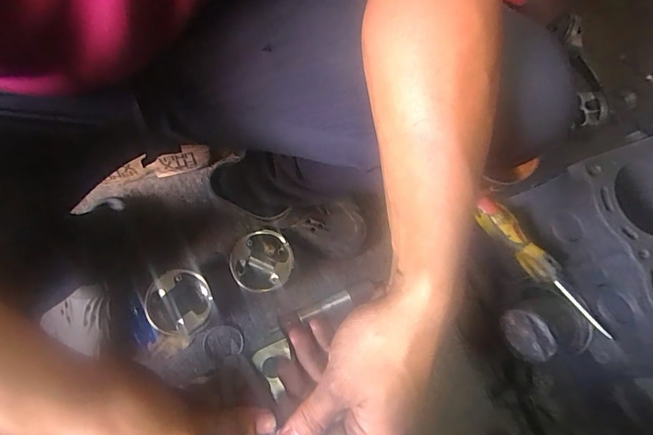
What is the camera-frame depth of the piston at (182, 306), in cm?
61.4
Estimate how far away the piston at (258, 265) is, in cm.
63.2
